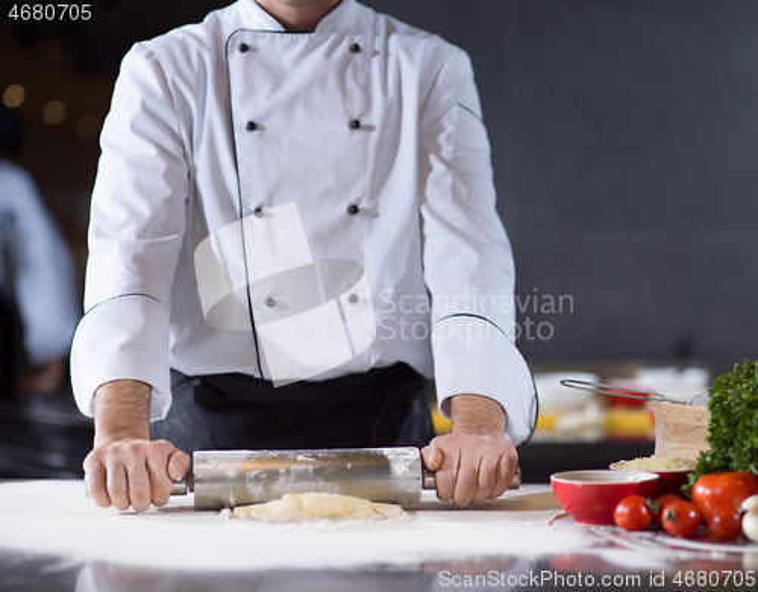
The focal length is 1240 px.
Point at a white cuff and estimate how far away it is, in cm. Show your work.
Location: (484, 371)
Opposite edges: (438, 323), (534, 424)
Apparent span = √((534 - 438)² + (424 - 323)²) = 139 px
Physical span ≈ 16.6 cm
Depth = focal length · physical span / apparent span = 1240 · 16.6 / 139 = 148.1 cm
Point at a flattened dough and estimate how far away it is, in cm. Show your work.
Location: (317, 509)
Opposite edges: (234, 509), (402, 509)
Apparent span = 402 - 234 = 168 px
Physical span ≈ 16.6 cm
Depth = focal length · physical span / apparent span = 1240 · 16.6 / 168 = 122.5 cm
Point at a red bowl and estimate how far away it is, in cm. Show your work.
Location: (599, 492)
Opposite edges: (557, 497), (657, 483)
Apparent span = √((657 - 557)² + (497 - 483)²) = 101 px
Physical span ≈ 9.8 cm
Depth = focal length · physical span / apparent span = 1240 · 9.8 / 101 = 120.3 cm
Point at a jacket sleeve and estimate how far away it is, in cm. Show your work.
Location: (469, 255)
Opposite edges: (441, 67), (514, 442)
Apparent span = √((514 - 441)² + (442 - 67)²) = 382 px
Physical span ≈ 48.4 cm
Depth = focal length · physical span / apparent span = 1240 · 48.4 / 382 = 157.1 cm
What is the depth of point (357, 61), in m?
1.64
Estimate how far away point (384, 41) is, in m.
1.67
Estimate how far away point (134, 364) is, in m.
1.38
